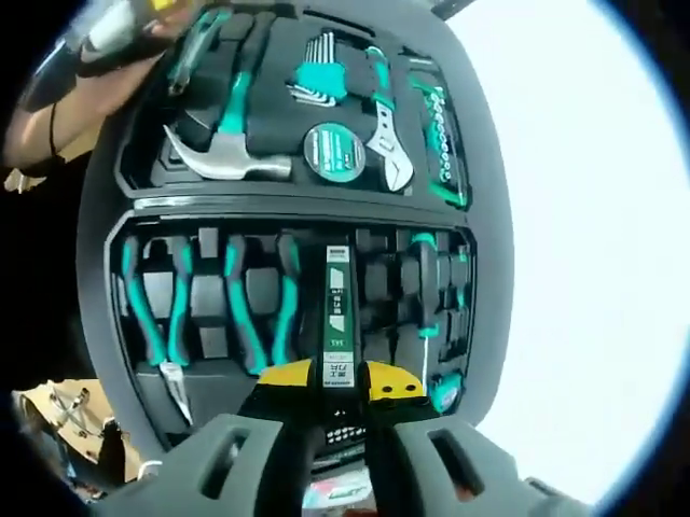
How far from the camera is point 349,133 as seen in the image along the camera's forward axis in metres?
0.176

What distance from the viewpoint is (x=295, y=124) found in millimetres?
157

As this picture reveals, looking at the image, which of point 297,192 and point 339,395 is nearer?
point 339,395

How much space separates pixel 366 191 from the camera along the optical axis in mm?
184

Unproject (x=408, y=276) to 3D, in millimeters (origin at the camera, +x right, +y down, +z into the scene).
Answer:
(62, 17, 209)

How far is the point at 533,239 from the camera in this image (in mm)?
360

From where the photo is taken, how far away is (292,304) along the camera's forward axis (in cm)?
16.1

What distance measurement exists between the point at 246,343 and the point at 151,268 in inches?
3.54

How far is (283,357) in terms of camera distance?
15.7 cm

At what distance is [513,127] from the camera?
1.160ft

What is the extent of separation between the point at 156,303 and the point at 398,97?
0.989 feet

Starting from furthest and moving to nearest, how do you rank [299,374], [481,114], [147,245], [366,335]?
[481,114], [366,335], [147,245], [299,374]

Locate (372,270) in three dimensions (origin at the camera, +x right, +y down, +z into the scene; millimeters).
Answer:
(25, 11, 191)

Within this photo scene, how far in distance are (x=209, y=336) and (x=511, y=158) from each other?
617 mm

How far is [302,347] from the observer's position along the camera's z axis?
0.164 m

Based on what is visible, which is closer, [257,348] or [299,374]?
[299,374]

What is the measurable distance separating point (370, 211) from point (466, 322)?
20.1 centimetres
